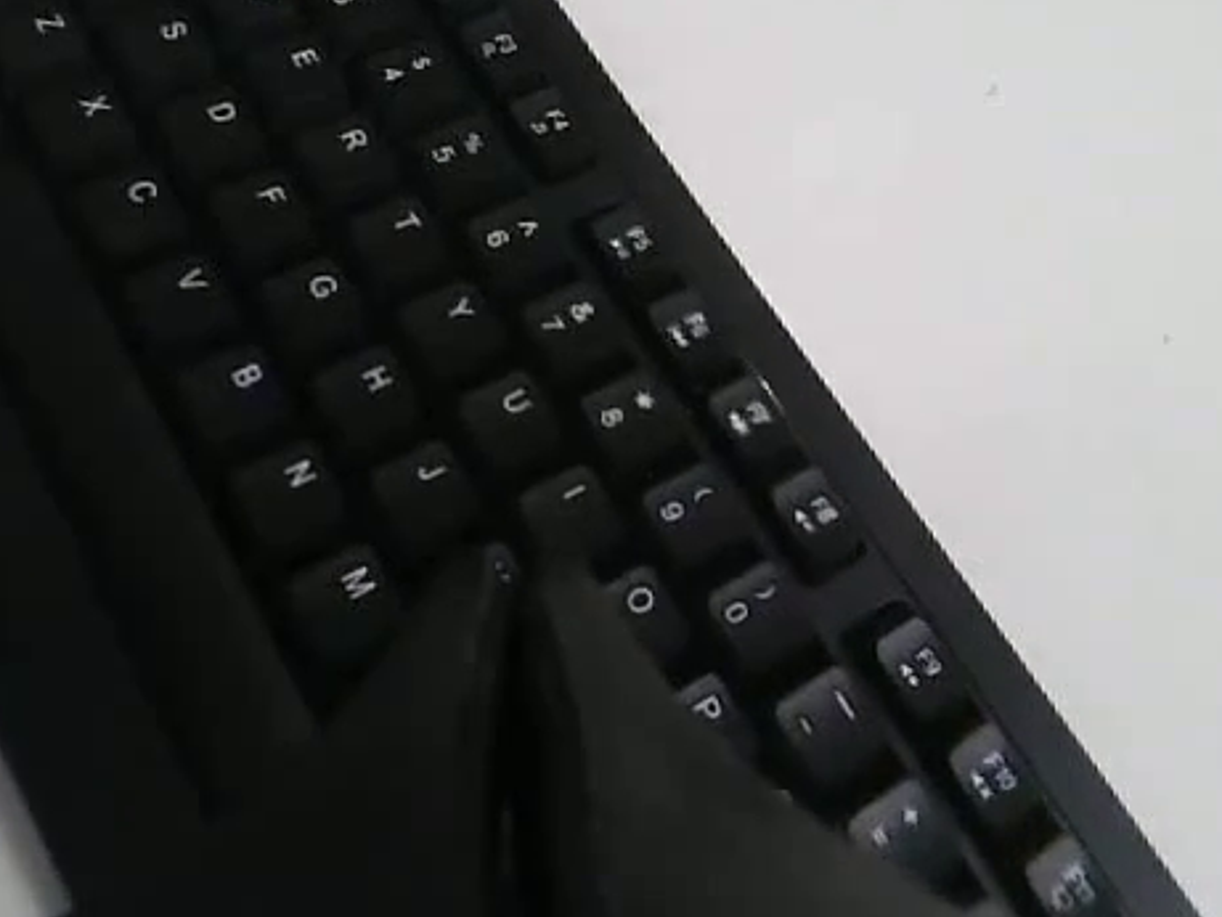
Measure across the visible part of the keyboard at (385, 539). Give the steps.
Real size ~ 14.8 cm
Opposite edges: (25, 791), (751, 284)
Apparent size = sqrt((751 - 25)**2 + (791 - 284)**2) = 886 px
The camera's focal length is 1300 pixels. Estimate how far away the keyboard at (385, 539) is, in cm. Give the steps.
Depth = focal length * real size / apparent size = 1300 * 14.8 / 886 = 21.7 cm
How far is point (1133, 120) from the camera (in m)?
0.317
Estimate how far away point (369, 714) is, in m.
0.086
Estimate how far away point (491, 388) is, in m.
0.220
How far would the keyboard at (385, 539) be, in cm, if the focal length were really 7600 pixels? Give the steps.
Depth = focal length * real size / apparent size = 7600 * 14.8 / 886 = 127.0 cm
